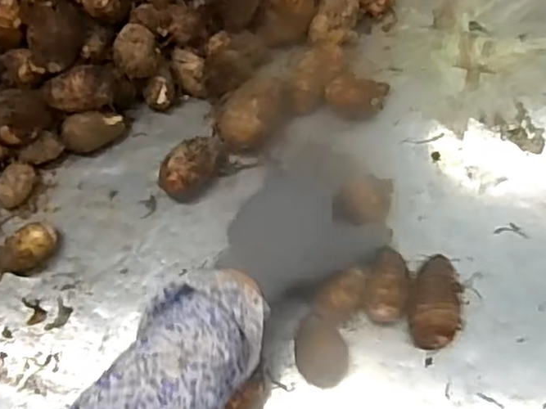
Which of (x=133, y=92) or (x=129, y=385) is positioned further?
(x=133, y=92)

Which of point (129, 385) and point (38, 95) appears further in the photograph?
point (38, 95)

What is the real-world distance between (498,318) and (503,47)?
0.934ft

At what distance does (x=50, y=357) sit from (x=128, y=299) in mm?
82

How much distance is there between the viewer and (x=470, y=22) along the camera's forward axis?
0.667 meters

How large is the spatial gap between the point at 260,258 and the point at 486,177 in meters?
0.230

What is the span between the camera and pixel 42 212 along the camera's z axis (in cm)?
62.2

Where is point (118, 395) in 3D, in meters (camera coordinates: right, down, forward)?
(-0.092, 0.114, 0.384)

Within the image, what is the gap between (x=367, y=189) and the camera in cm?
55.3

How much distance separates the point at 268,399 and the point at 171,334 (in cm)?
15.5

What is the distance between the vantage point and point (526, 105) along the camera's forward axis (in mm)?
618

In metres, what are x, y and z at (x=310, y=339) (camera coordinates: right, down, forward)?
(0.031, 0.112, 0.533)

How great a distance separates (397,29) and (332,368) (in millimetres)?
364

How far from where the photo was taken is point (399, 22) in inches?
26.81

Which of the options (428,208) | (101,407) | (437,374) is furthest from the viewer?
(428,208)

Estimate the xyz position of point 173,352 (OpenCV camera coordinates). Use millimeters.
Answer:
(-63, 94, 408)

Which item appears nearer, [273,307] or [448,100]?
[273,307]

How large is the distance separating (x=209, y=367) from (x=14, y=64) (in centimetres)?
38.1

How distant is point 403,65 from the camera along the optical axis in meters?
0.663

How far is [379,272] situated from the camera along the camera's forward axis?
1.739 ft

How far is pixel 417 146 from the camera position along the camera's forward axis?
0.617m

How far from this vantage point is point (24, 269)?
586 millimetres

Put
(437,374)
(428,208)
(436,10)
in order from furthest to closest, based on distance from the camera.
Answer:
(436,10), (428,208), (437,374)
